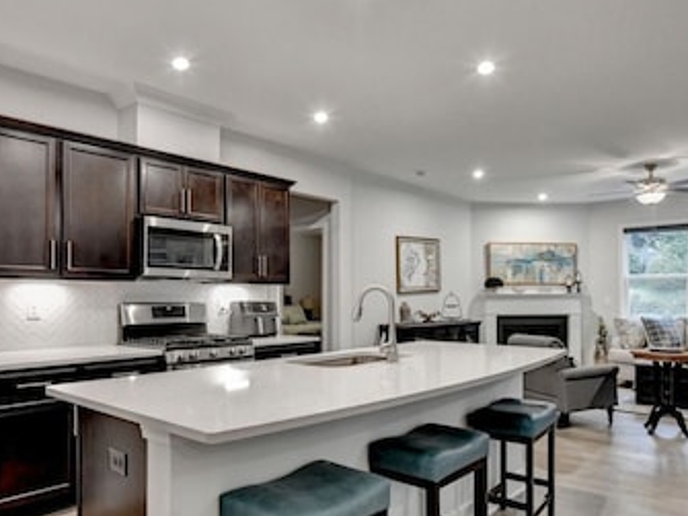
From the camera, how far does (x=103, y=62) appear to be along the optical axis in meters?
3.59

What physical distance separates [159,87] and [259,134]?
1.28 metres

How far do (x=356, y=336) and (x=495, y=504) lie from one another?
126 inches

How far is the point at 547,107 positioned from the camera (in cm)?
443

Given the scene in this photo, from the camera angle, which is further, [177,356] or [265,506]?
[177,356]

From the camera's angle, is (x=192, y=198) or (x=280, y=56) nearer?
(x=280, y=56)

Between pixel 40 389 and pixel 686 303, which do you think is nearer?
pixel 40 389

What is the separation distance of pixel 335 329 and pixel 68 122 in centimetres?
326

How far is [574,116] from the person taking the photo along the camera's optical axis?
4614 millimetres

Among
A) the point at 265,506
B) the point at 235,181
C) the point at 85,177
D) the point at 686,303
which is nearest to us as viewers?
the point at 265,506

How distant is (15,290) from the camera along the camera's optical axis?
11.9ft

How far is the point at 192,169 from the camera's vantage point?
14.2ft

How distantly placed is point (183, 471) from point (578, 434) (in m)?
4.46

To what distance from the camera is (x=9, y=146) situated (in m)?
3.38

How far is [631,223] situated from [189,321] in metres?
7.00

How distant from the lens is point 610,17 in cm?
304

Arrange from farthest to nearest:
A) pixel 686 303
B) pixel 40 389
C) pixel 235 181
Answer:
pixel 686 303
pixel 235 181
pixel 40 389

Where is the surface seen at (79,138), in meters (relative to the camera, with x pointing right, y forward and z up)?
(-1.74, 3.69, 0.76)

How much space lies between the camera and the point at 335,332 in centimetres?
600

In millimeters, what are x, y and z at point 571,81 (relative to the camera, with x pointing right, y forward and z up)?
(1576, 3900, 1199)

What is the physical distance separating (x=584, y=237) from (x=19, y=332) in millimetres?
7957

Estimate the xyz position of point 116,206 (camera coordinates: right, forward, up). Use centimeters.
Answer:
(-158, 385, 34)

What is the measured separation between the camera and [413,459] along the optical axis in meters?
2.14
